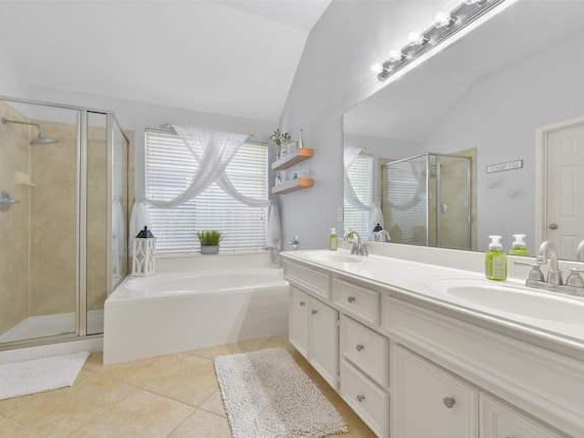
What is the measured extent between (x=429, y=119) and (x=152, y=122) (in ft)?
9.08

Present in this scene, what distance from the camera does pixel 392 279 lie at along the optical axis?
3.58 ft

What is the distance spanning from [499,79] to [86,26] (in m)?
3.05

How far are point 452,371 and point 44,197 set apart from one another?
10.1 feet

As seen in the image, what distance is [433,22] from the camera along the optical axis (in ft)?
4.67

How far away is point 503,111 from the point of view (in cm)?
117

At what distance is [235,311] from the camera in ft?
7.58

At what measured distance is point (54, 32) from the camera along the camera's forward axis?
2311 mm

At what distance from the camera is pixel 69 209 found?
89.1 inches

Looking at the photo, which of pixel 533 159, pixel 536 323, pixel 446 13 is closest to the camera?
pixel 536 323

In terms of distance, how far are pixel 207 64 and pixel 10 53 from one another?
1.62 m

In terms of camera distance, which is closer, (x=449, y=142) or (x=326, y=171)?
(x=449, y=142)

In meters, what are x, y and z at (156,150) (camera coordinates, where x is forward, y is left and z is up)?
(3.04, 1.50, 0.76)

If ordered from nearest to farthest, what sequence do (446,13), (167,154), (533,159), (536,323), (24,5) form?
(536,323), (533,159), (446,13), (24,5), (167,154)

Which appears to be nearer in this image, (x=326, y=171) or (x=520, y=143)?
(x=520, y=143)

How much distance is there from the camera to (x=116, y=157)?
2.53 meters

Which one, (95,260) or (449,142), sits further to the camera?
(95,260)

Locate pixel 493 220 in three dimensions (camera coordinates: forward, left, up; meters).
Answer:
(1.21, -0.85, 0.00)

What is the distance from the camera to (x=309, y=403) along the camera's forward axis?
59.5 inches

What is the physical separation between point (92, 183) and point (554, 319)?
113 inches

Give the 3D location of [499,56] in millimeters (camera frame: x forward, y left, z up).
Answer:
(1185, -857, 672)

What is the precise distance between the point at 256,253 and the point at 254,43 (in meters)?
2.24

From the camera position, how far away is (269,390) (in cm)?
163
